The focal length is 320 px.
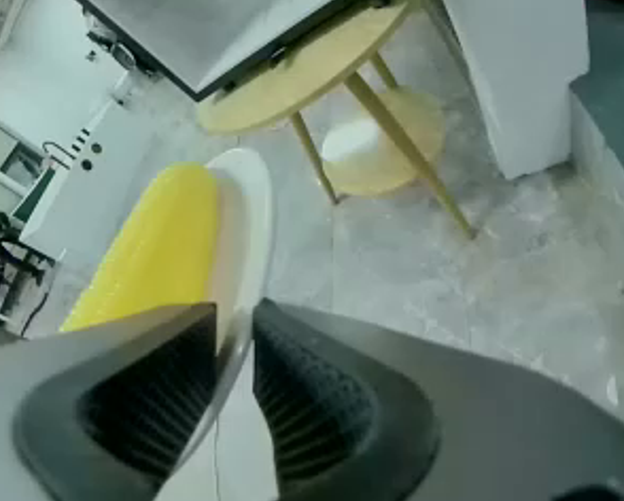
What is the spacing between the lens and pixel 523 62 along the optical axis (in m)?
0.538

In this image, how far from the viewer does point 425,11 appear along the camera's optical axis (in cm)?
123.0

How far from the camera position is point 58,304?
2.344 meters

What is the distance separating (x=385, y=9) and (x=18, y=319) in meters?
4.235

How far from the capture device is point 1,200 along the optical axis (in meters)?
2.904

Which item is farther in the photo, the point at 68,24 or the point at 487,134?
the point at 68,24

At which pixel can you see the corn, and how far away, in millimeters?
[149,249], 124 millimeters

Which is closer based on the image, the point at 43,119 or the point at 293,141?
the point at 293,141

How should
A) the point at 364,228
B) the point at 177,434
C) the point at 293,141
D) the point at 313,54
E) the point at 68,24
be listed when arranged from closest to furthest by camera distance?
the point at 177,434, the point at 313,54, the point at 364,228, the point at 293,141, the point at 68,24

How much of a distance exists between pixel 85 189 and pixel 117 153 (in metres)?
0.422

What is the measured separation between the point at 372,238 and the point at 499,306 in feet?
1.405

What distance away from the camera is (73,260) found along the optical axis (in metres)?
2.218

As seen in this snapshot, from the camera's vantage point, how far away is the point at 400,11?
1.153 ft

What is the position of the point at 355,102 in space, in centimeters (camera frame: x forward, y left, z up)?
(132.6, -21.3, 63.7)

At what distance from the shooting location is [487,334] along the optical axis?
2.664 ft

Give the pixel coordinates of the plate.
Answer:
(238, 253)

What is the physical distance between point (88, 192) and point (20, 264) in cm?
164.3

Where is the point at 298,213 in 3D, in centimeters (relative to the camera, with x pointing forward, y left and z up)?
(129.4, 5.3, 14.7)

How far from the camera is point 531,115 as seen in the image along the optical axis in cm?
66.2
